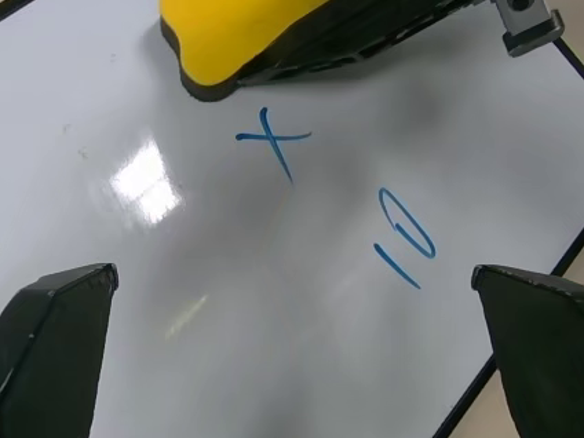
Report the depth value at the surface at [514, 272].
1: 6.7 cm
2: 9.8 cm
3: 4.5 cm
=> 2
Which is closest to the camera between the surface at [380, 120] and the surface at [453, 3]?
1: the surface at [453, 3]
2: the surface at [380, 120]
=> 1
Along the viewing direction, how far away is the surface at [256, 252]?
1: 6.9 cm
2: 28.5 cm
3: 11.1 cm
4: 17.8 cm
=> 4
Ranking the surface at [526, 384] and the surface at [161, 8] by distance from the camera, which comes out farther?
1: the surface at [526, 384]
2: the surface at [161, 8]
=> 2
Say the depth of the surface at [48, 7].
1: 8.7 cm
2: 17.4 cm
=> 2
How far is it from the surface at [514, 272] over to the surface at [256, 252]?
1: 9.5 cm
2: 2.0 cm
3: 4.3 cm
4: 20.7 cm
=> 1
